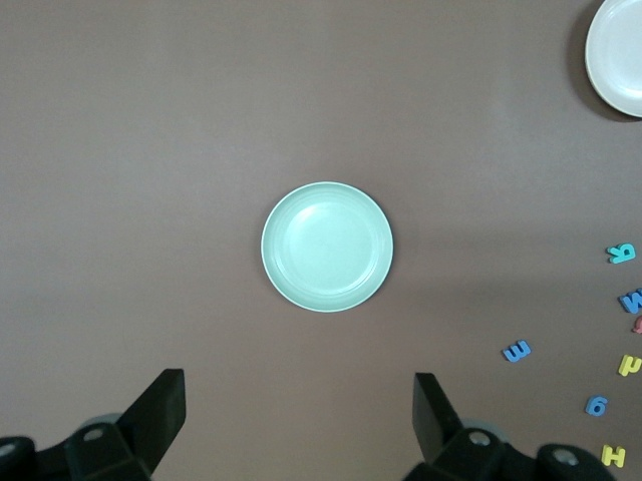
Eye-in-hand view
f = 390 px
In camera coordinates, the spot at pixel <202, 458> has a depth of 665 millimeters.
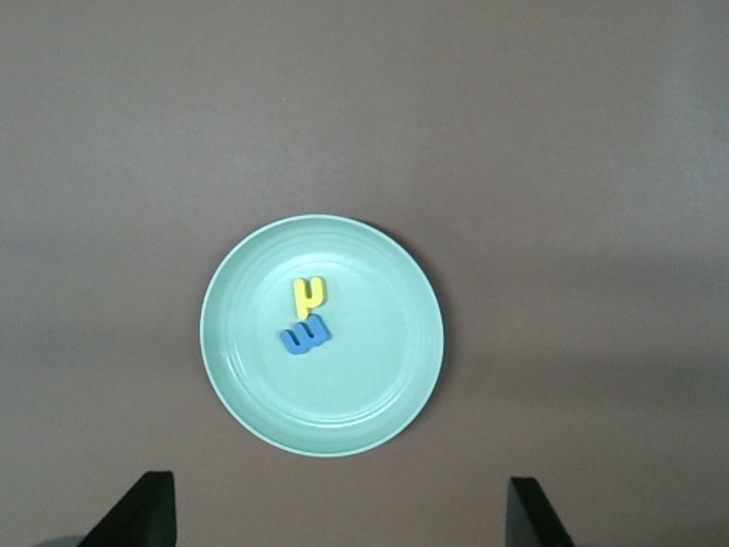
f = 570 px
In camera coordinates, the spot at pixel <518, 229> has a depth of 451 millimeters.
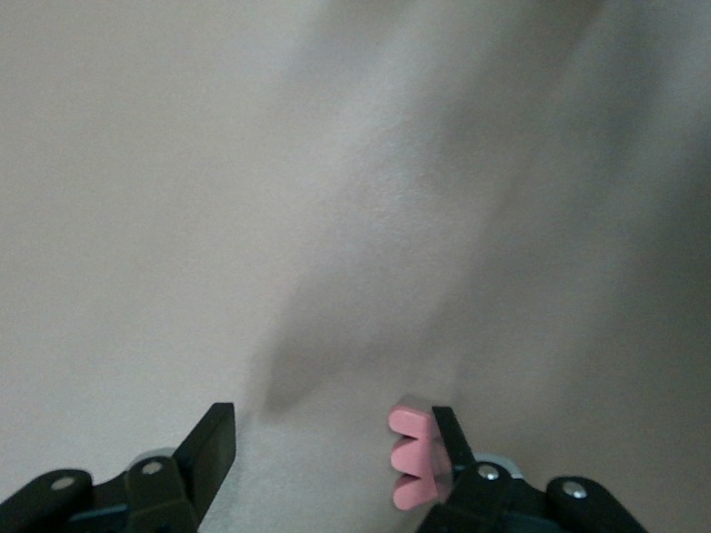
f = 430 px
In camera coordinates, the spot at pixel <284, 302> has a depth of 173 millimeters.
